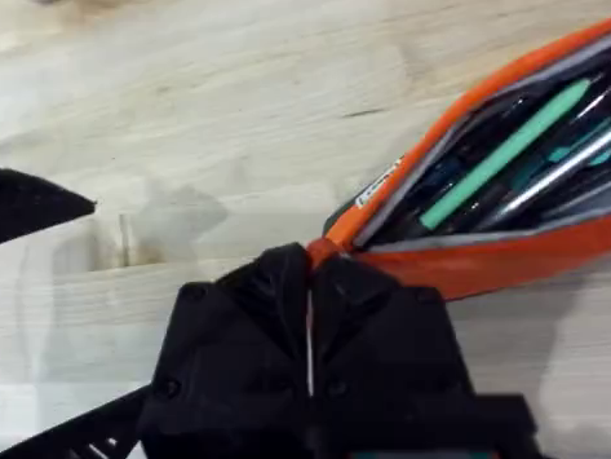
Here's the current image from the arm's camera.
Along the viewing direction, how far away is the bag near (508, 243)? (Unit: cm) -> Its depth is about 22.3 centimeters.
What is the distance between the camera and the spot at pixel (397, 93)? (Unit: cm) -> 33.2 centimeters from the camera.
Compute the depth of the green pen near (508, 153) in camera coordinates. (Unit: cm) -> Roughly 25.3 centimeters from the viewpoint.
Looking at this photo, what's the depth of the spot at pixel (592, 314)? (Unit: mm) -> It's 281 millimeters away.
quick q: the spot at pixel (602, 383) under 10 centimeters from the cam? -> No.
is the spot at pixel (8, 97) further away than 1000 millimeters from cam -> No.
